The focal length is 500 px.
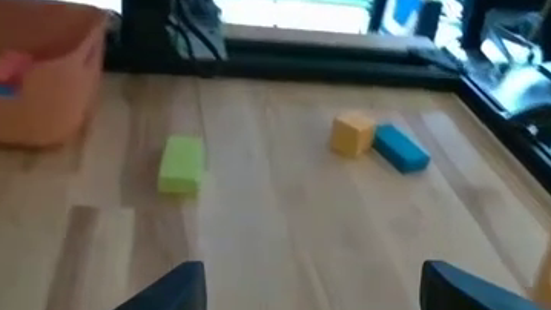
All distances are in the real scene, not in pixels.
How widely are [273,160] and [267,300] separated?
0.514ft

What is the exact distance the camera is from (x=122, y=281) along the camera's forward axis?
0.300 meters

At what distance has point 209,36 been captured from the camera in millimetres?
563

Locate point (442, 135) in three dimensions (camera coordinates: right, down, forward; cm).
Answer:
(17.3, -1.9, 52.1)

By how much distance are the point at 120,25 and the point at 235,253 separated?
0.301 m

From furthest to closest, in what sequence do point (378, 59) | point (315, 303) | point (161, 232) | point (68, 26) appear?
point (378, 59)
point (68, 26)
point (161, 232)
point (315, 303)

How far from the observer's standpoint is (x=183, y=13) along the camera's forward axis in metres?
0.547

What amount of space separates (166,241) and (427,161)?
0.247 m

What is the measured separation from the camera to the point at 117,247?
1.059ft

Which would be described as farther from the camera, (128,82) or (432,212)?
(128,82)

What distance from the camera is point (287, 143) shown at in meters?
0.462

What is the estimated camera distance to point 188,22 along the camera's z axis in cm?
55.1

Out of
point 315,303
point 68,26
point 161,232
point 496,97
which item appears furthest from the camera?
point 496,97

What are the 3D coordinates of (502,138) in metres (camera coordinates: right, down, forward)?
(0.238, -0.016, 0.527)

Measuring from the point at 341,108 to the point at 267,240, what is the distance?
23.0 cm

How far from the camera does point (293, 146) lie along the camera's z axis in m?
0.461

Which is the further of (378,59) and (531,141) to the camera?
(378,59)

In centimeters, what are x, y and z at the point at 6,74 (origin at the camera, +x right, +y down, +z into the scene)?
(-22.8, -6.8, 42.9)

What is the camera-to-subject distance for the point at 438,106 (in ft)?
1.893

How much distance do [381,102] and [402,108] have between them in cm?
2.5

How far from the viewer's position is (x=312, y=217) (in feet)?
1.242

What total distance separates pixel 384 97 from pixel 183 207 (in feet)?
0.992

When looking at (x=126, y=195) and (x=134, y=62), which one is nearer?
(x=126, y=195)
